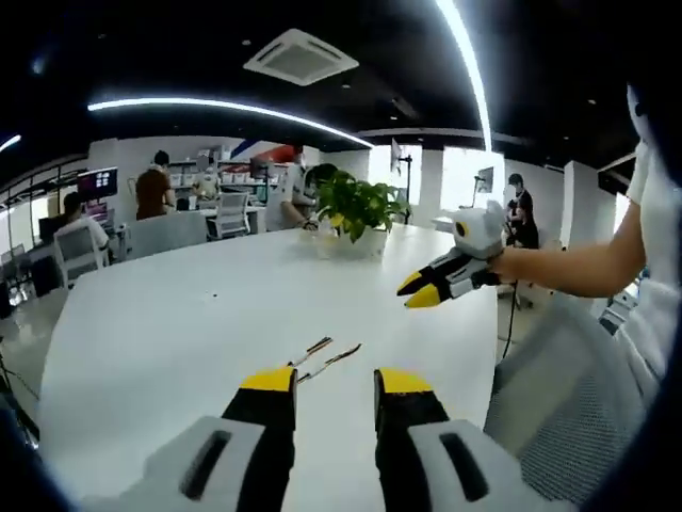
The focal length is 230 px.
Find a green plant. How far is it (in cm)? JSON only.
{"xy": [356, 205], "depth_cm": 81.5}
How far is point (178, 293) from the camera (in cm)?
48.7
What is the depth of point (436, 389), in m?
0.27
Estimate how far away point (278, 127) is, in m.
4.91
